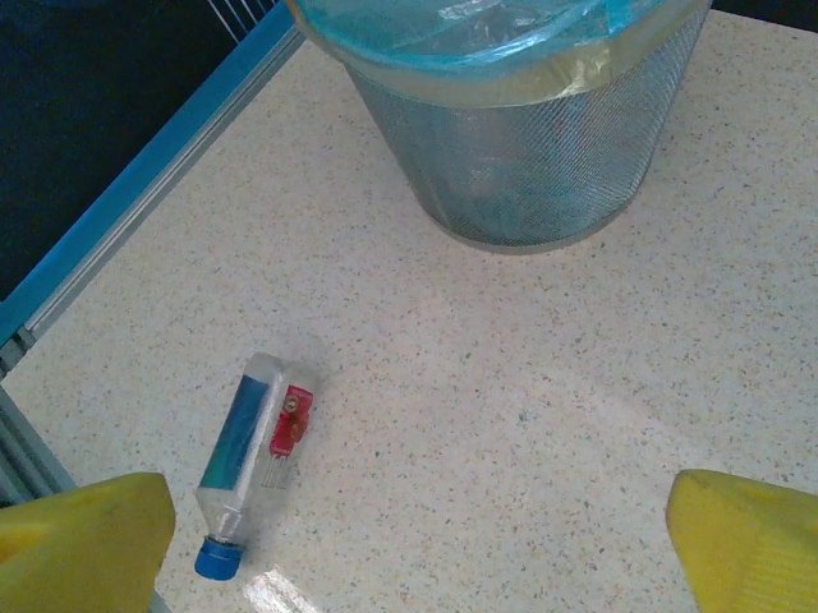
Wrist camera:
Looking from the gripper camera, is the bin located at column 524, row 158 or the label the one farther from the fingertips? the label
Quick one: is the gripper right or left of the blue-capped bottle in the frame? right
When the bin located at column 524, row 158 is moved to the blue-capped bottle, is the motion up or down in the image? down
